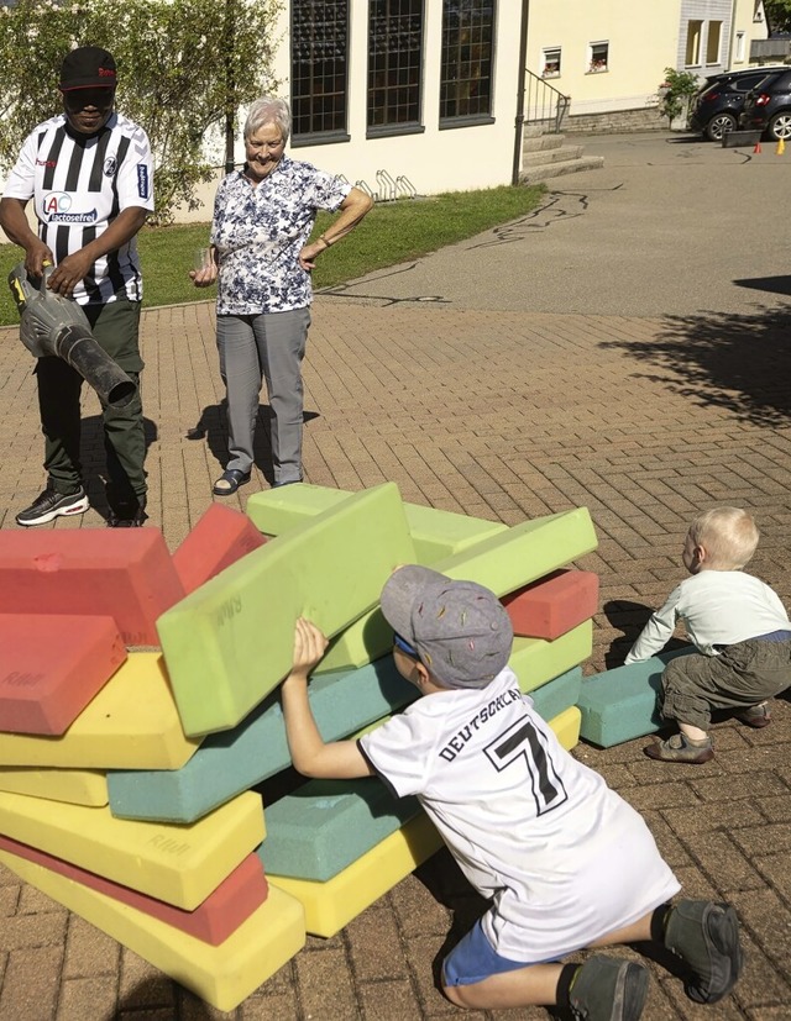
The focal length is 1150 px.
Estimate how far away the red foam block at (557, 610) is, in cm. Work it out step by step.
Opposite edges: (512, 626), (599, 583)
Actual size ~ 30.1 cm
Size in pixels = sqrt((599 - 512)**2 + (626 - 583)**2) = 97 px
Distance from the camera = focal length * actual size / size in pixels = 1150 * 30.1 / 97 = 356.9 cm
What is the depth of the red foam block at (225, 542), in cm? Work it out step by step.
Opposite edges: (175, 570), (250, 519)
Actual size ~ 26.6 cm
Size in pixels = sqrt((250 - 175)**2 + (570 - 519)**2) = 91 px
Distance from the camera = focal length * actual size / size in pixels = 1150 * 26.6 / 91 = 336.2 cm
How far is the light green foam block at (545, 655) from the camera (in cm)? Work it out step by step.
Opposite edges: (509, 665), (593, 645)
Actual size ~ 26.6 cm
Size in pixels = sqrt((593 - 509)**2 + (665 - 645)**2) = 86 px
Distance from the camera = focal length * actual size / size in pixels = 1150 * 26.6 / 86 = 355.7 cm
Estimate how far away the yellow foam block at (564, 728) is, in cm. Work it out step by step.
Opposite edges: (557, 715), (576, 745)
Actual size ~ 11.7 cm
Size in pixels = sqrt((576 - 557)**2 + (745 - 715)**2) = 36 px
Distance from the camera = focal length * actual size / size in pixels = 1150 * 11.7 / 36 = 373.8 cm
